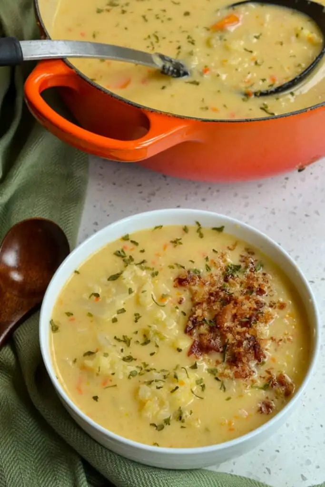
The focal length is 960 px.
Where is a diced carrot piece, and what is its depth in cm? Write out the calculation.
Location: (226, 22)
Edge pixels: (210, 29), (239, 17)
Apparent span = sqrt((239 - 210)**2 + (29 - 17)**2) = 31 px
Real span ~ 2.2 cm
Depth = focal length * real span / apparent span = 960 * 2.2 / 31 = 68.1 cm
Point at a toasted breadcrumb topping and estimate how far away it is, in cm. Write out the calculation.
Location: (234, 320)
Edge pixels: (213, 260), (267, 413)
Apparent span = sqrt((267 - 213)**2 + (413 - 260)**2) = 162 px
Real span ~ 9.2 cm
Depth = focal length * real span / apparent span = 960 * 9.2 / 162 = 54.5 cm
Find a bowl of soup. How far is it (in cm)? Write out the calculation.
Location: (180, 337)
Edge pixels: (39, 329), (318, 343)
Apparent span = sqrt((318 - 39)**2 + (343 - 329)**2) = 279 px
Real span ~ 15.6 cm
Depth = focal length * real span / apparent span = 960 * 15.6 / 279 = 53.7 cm
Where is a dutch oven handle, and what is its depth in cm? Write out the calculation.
Location: (90, 140)
Edge pixels: (24, 89), (191, 139)
Apparent span = sqrt((191 - 24)**2 + (139 - 89)**2) = 174 px
Real span ~ 10.1 cm
Depth = focal length * real span / apparent span = 960 * 10.1 / 174 = 55.7 cm
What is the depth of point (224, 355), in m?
0.533
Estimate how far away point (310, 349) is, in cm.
53.6
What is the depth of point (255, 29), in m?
0.681
